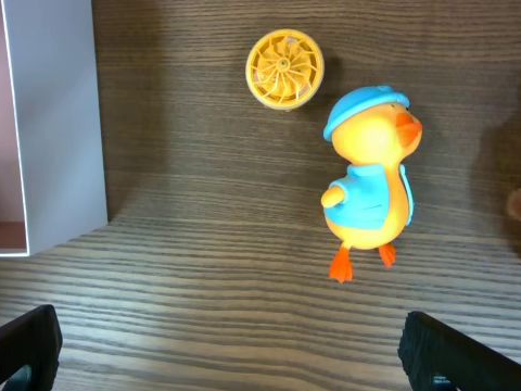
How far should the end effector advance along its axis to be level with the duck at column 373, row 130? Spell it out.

one hundred thirty-two millimetres

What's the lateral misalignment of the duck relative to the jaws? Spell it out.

right: eighty millimetres

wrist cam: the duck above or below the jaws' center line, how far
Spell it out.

up: nineteen millimetres

